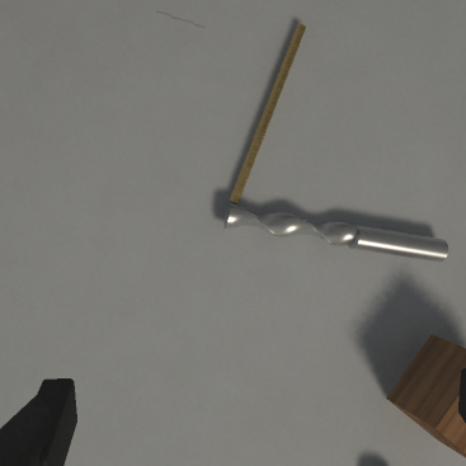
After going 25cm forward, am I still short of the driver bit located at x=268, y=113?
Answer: no
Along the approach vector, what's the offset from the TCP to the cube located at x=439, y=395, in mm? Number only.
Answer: 142
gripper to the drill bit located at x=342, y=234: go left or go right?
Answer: right
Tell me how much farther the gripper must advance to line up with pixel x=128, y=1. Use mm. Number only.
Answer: 157
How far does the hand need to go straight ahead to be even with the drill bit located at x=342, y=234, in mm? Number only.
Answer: 161
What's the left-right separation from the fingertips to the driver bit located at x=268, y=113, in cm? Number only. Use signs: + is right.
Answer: +1.5
